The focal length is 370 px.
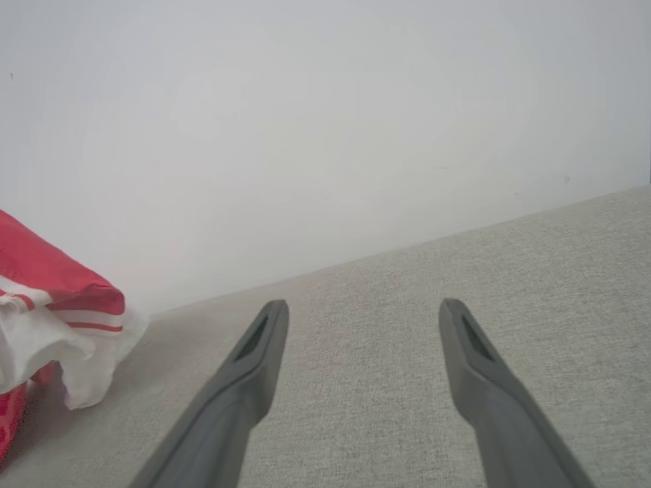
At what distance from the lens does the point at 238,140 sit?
1.648 ft

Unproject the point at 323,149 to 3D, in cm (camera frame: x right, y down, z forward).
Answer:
(-0.3, -12.5, 49.0)

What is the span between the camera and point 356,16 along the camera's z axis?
413mm

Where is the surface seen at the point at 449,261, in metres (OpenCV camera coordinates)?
(0.107, 0.016, 0.313)

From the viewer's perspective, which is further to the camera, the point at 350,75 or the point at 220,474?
the point at 350,75

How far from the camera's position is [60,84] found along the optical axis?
0.50 metres

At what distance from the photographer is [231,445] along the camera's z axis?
0.228 feet

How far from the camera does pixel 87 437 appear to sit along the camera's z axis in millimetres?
314

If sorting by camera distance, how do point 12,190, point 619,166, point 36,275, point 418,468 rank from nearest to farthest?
point 418,468
point 36,275
point 619,166
point 12,190

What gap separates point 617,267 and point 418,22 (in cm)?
33.1

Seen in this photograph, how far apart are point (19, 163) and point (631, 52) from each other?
2.710 feet

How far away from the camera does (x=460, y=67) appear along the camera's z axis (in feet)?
1.38

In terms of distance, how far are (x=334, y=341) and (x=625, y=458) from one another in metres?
0.18

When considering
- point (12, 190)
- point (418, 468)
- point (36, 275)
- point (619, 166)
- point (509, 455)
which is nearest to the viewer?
point (509, 455)

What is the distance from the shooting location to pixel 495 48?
1.326ft

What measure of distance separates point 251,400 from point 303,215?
1.541ft

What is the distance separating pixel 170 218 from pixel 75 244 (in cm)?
18.2

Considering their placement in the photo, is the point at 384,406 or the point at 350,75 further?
the point at 350,75

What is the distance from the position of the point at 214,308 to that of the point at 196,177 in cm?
20.7

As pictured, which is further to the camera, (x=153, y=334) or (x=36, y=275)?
(x=153, y=334)

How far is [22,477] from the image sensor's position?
30.6 cm

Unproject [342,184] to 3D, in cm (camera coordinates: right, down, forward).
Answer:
(2.4, -8.1, 51.0)

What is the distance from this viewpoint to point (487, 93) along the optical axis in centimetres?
42.7
